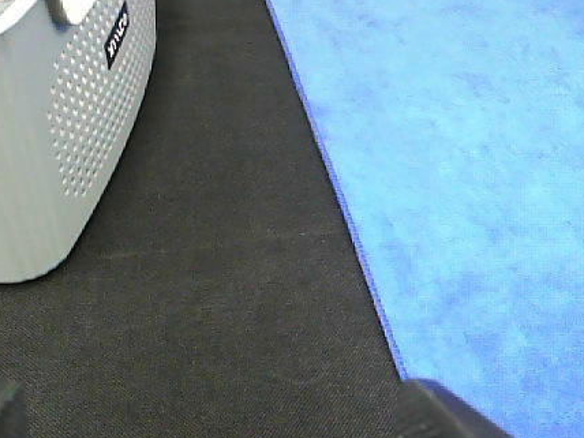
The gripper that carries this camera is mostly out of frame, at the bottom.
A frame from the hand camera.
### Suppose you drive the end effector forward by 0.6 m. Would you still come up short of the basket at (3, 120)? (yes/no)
no

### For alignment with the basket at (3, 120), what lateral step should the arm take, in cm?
10.2 cm to the left

